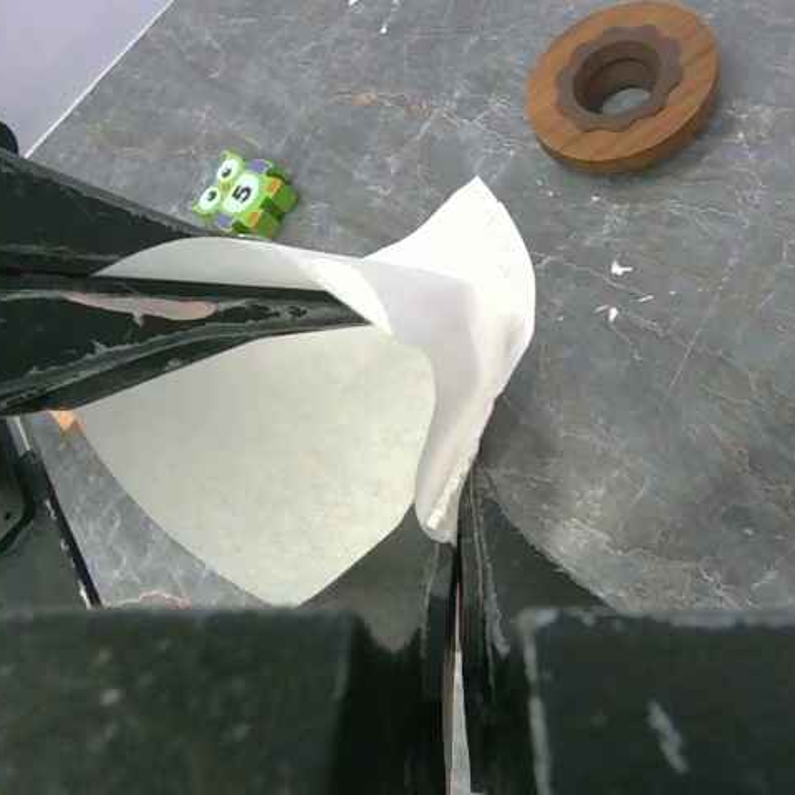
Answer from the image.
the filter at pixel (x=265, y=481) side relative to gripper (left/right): Left.
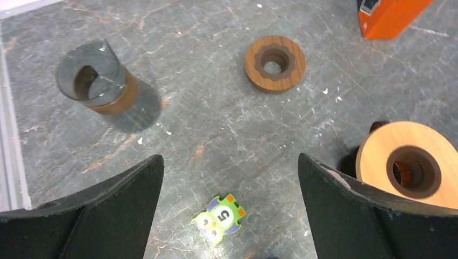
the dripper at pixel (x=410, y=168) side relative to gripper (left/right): Right.
